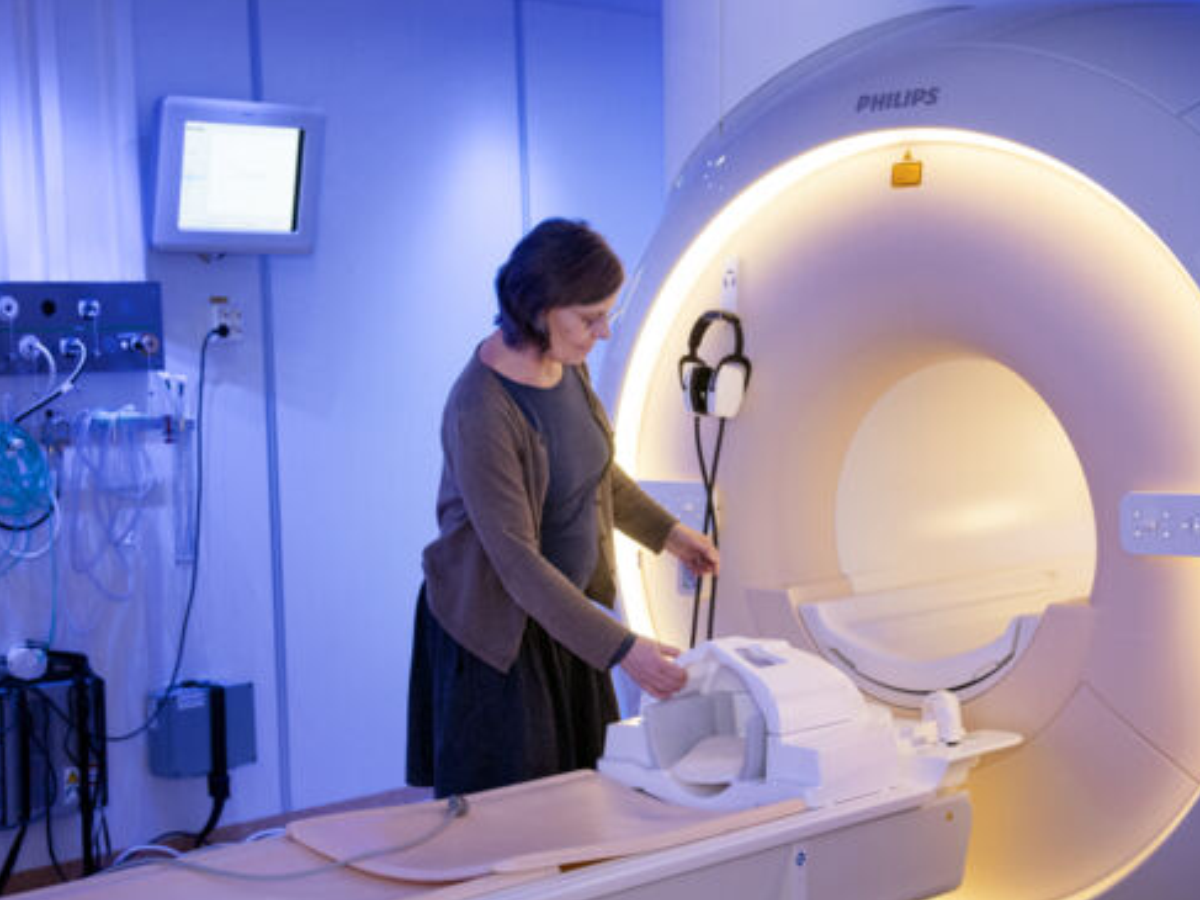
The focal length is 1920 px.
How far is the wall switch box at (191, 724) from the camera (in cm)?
468.8
